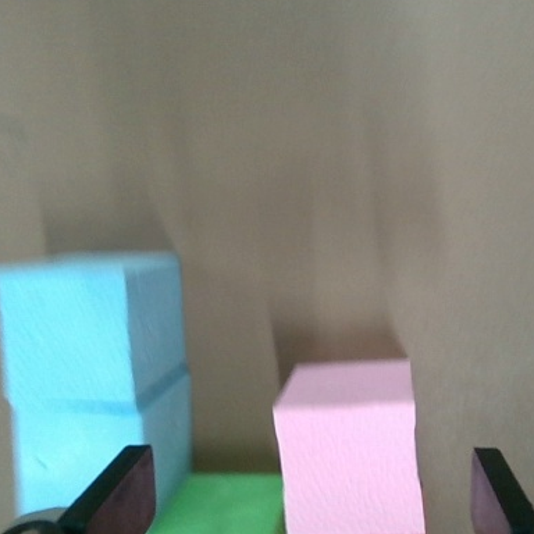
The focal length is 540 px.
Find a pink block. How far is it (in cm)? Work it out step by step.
Position in the image: (344, 415)
Edge pixels: (281, 457), (414, 446)
Size in pixels = sqrt((414 - 281)**2 + (457 - 446)**2) = 133 px
True size ~ 5.3 cm
Depth = focal length * true size / size in pixels = 540 * 5.3 / 133 = 21.5 cm
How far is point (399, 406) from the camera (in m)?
0.21
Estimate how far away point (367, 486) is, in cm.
21.5
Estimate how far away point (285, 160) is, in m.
0.27
